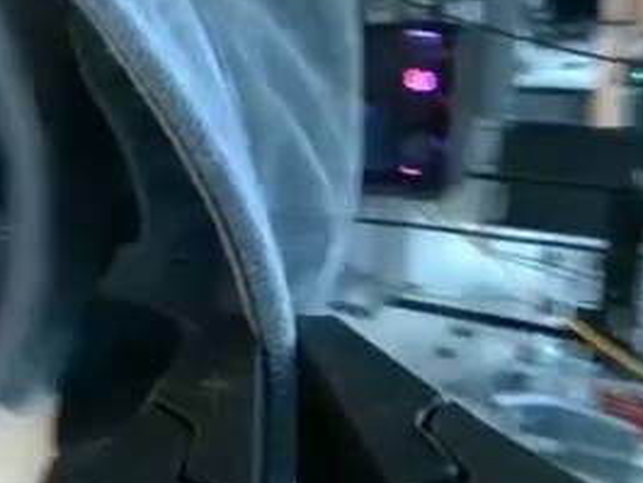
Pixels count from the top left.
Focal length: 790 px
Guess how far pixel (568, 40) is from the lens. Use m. roughly 2.489 m
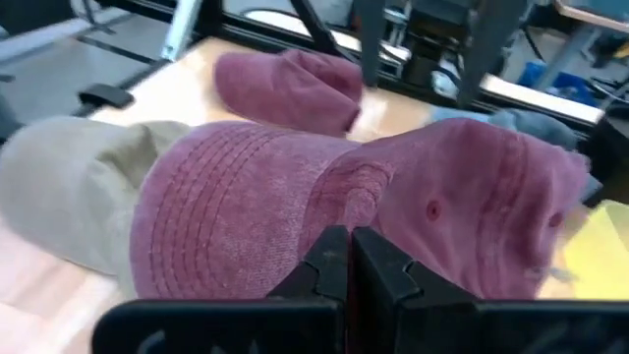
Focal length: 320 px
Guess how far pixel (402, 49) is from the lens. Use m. roughly 0.559 m
